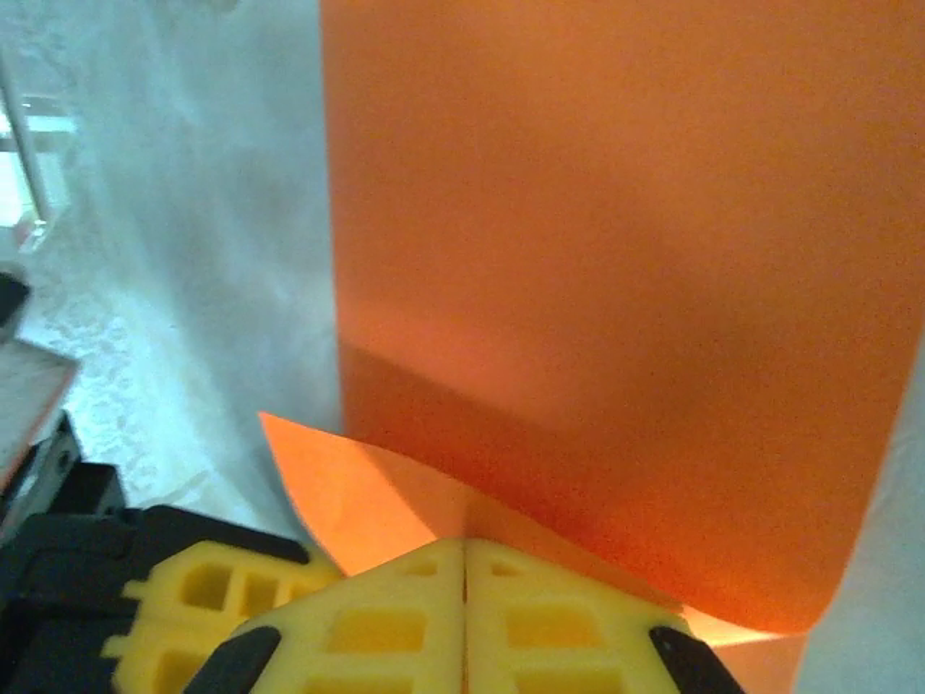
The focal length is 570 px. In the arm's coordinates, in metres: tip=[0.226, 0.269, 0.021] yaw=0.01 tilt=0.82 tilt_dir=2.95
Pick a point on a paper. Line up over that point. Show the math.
Paper: pixel (607, 246)
Going straight down, the gripper lands at: (513, 538)
Error right in the picture: about 0.015 m
Error up in the picture: about 0.052 m
Picture right, in the arm's axes = (cos(yaw), sin(yaw)) = (cos(0.01), sin(0.01)) = (1.000, 0.010)
Picture up, in the arm's axes = (-sin(yaw), cos(yaw)) = (-0.010, 1.000)
Move = error right * picture right + error up * picture up = 0.015 * (1.000, 0.010) + 0.052 * (-0.010, 1.000) = (0.014, 0.052) m
Goal = tip + move = (0.226, 0.269) + (0.014, 0.052) = (0.240, 0.321) m
Length of the move = sqrt(0.014^2 + 0.052^2) = 0.054 m
Lined up before moving (within 0.02 m)? 0.054 >= 0.02, so no
